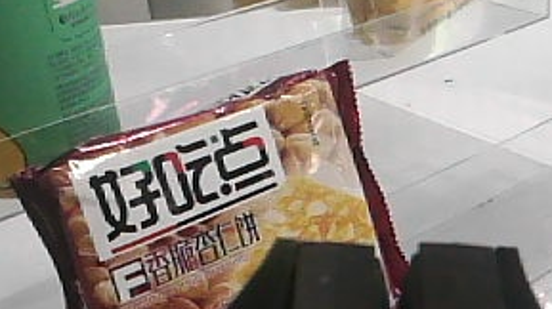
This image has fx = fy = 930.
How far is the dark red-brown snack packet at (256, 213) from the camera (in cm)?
38.2
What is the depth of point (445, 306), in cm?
10.0
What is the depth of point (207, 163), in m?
0.357
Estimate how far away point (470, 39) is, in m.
0.499
